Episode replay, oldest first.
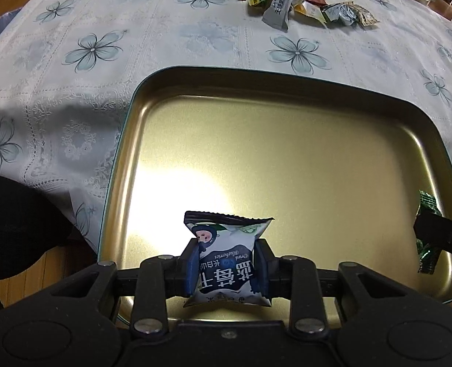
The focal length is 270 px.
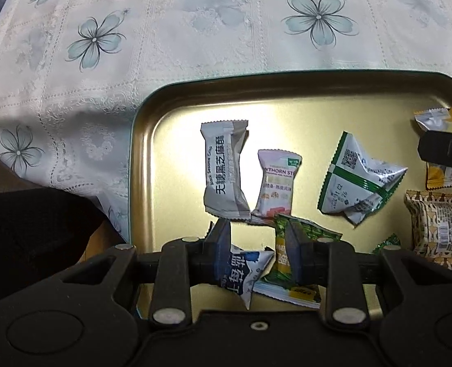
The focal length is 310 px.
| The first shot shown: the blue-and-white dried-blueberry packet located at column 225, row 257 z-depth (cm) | 13.6 |
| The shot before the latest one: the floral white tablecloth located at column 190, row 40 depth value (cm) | 29.3 |
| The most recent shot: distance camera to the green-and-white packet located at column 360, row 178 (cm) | 21.0 |
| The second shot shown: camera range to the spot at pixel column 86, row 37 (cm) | 30.3 |
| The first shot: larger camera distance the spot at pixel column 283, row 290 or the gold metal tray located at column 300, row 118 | gold metal tray located at column 300, row 118 |
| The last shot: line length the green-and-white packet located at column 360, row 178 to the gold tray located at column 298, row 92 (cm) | 9.6 |
